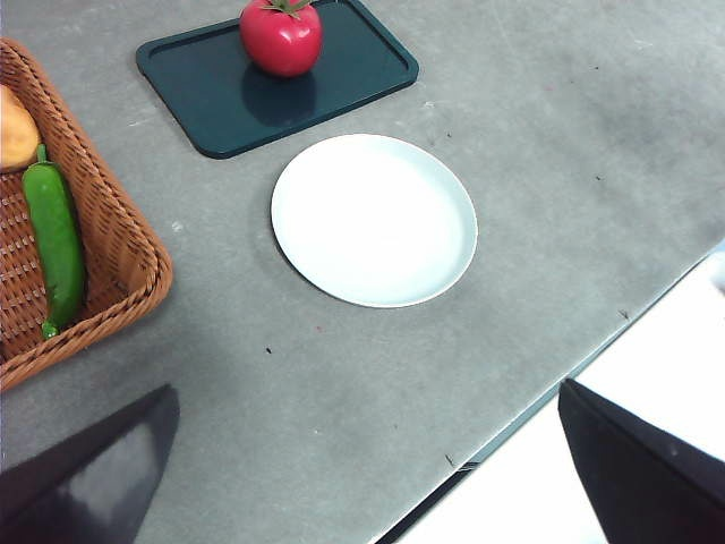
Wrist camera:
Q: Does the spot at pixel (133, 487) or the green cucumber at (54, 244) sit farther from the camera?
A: the green cucumber at (54, 244)
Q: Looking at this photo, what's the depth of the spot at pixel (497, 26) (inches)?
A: 25.7 inches
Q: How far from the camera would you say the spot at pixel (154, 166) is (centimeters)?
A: 46.2 centimeters
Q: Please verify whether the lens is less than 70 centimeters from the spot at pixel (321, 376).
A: yes
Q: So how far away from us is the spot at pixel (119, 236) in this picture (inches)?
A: 14.6 inches
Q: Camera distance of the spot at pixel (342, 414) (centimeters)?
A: 38.5 centimeters
